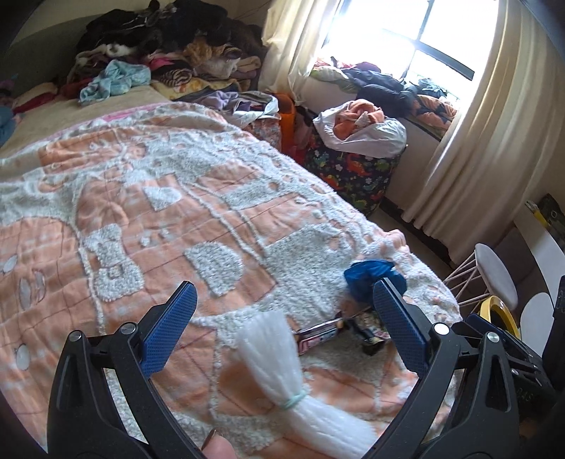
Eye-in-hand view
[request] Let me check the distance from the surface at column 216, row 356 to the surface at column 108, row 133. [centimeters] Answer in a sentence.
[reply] The Euclidean distance from the surface at column 216, row 356 to the surface at column 108, row 133 measures 47.1cm.
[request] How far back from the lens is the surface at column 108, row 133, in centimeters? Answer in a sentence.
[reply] From the lens, the surface at column 108, row 133 is about 32.0cm away.
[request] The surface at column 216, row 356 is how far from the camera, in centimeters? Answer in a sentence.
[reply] The depth at the surface at column 216, row 356 is 13.5cm.
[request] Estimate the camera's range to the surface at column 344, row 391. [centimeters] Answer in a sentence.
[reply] The surface at column 344, row 391 lies at roughly 14.3cm from the camera.
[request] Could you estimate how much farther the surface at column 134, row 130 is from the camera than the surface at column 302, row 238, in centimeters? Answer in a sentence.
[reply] Seen from the camera, the surface at column 134, row 130 lies further off than the surface at column 302, row 238 by about 10.3cm.
